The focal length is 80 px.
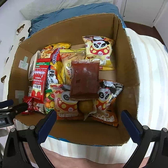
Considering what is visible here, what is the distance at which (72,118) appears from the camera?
166mm

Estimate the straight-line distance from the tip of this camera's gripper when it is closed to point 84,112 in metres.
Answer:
0.046

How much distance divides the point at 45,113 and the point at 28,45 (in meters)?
0.243

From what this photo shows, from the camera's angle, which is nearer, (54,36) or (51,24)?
(51,24)

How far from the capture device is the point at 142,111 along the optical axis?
0.483 ft

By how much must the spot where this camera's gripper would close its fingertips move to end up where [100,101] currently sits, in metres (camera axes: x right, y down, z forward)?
(0.024, -0.008, 0.031)

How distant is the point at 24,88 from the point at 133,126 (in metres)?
0.331

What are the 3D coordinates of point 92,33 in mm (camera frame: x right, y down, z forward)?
(21, -137, 182)

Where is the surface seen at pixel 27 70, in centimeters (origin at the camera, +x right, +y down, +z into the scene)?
(-22.3, -5.6, 25.2)

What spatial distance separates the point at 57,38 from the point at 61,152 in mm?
375

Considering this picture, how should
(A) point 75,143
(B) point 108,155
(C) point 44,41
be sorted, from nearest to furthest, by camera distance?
(A) point 75,143 → (B) point 108,155 → (C) point 44,41

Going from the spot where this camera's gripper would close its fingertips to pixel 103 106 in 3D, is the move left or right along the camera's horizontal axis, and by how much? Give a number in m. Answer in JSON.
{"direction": "right", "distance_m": 0.030}

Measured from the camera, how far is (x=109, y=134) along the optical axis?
0.384 ft

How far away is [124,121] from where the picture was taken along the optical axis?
8.9 centimetres

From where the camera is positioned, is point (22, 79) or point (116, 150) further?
point (22, 79)

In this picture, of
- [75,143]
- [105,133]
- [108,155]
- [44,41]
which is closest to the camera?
[75,143]

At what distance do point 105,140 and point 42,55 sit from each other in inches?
10.97

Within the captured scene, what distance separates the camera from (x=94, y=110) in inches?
6.40

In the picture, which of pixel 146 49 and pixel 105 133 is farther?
pixel 146 49

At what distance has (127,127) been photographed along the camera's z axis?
0.078 m

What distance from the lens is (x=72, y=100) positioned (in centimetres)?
15.8

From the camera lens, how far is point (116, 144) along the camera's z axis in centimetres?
8.2

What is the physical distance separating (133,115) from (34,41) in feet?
1.043

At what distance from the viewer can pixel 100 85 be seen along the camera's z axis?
16.3 cm

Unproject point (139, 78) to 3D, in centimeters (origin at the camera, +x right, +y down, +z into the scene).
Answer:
(7.2, -0.9, 8.7)

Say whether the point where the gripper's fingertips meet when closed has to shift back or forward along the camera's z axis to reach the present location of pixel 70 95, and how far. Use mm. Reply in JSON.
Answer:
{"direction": "forward", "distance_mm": 31}

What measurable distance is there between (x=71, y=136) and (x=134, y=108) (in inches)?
4.28
